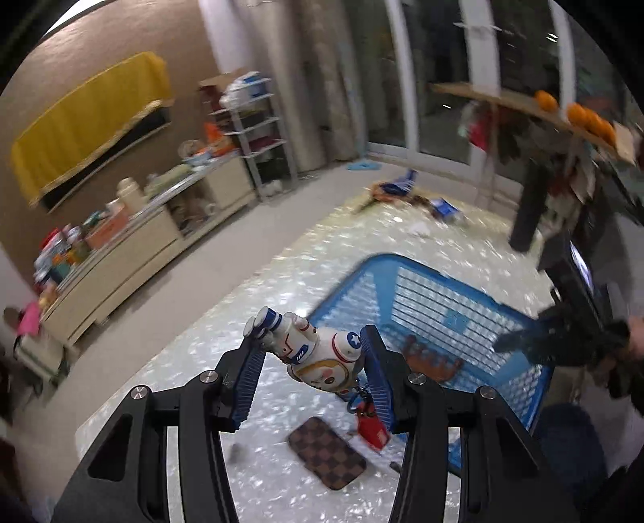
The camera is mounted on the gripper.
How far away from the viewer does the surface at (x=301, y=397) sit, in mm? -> About 331 mm.
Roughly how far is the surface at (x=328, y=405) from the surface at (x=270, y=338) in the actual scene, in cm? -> About 27.4 cm.
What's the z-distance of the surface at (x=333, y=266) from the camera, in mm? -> About 503 mm.
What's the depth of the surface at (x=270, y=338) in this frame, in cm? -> About 10.1 cm.
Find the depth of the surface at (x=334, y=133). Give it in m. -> About 1.809 m.
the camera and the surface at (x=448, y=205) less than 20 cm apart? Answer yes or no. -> No.
